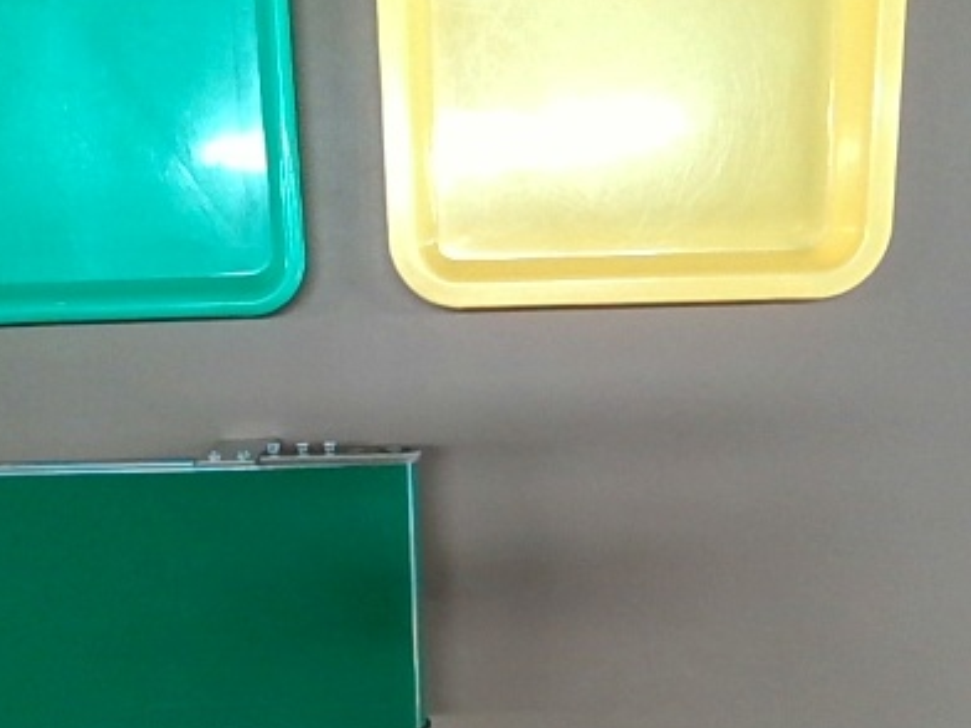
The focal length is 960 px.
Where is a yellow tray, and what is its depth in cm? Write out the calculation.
Location: (642, 65)
Edge pixels: (385, 87), (897, 87)
Span in the image = 897 − 385 = 512 px
Actual span ≈ 26.3 cm
Distance from the camera = focal length × actual span / span in the image = 960 × 26.3 / 512 = 49.3 cm
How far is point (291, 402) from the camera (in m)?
0.552
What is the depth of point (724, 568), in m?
0.570
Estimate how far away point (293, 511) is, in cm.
49.3
